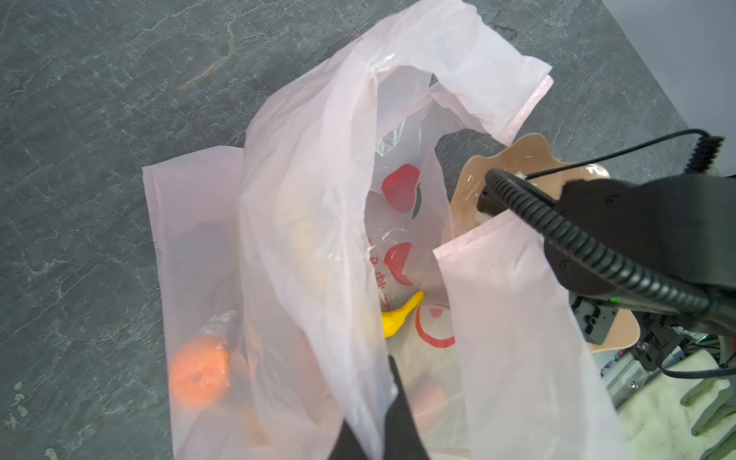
Quick one: is the round orange toy fruit at pixel column 200, row 372 under 5 inches wide? Answer: Yes
Work out how far the round orange toy fruit at pixel column 200, row 372 is from the camera's viewpoint. Roughly is fine. Say it as you would aloud. Answer: Ten inches
